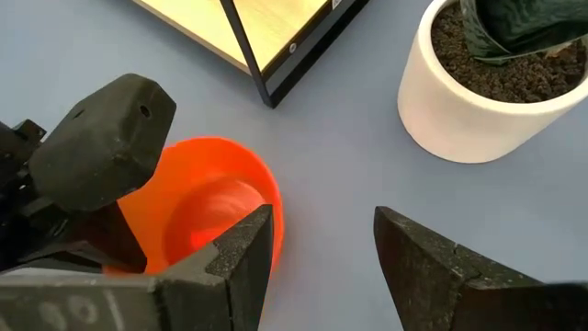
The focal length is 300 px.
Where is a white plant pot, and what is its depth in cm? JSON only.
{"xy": [470, 128], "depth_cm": 17.6}
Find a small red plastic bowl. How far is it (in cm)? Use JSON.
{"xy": [211, 184], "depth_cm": 22.0}
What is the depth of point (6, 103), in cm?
29.7
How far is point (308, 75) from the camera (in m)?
0.26
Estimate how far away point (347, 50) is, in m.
0.26
